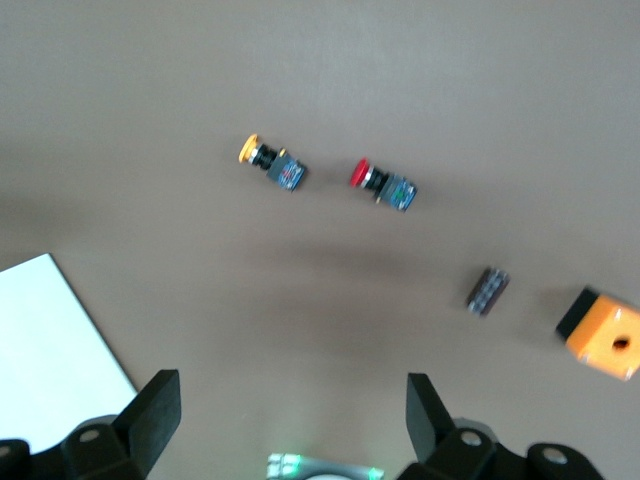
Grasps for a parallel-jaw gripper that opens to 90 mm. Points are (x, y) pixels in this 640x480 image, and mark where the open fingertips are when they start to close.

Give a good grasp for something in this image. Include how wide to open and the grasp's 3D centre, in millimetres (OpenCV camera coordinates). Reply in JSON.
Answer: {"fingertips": [[366, 201], [386, 165]], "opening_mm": 52, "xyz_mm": [68, -74, 491]}

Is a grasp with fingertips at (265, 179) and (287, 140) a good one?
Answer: Yes

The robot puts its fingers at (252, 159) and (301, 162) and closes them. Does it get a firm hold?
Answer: No

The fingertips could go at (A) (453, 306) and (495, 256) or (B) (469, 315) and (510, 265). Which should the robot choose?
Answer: B

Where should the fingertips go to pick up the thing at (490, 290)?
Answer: [[465, 281], [503, 298]]

